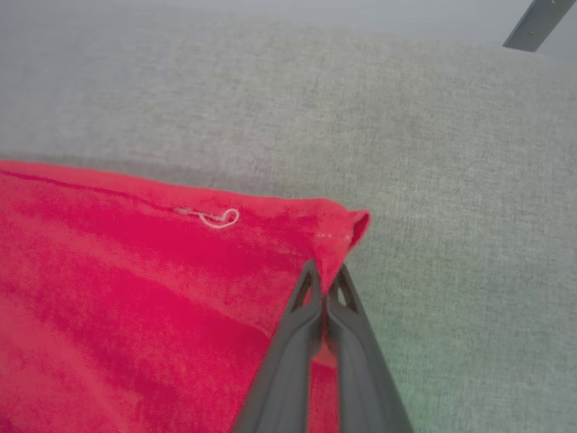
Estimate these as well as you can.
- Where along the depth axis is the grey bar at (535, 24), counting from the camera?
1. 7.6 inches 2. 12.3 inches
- 2.
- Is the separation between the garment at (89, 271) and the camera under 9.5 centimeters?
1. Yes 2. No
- 2.
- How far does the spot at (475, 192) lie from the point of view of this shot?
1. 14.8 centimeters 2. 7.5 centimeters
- 1.
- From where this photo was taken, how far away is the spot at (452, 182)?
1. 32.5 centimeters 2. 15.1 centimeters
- 2.
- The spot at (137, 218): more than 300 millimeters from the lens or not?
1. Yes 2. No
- 2.
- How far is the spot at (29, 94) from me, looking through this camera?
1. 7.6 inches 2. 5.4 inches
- 1.
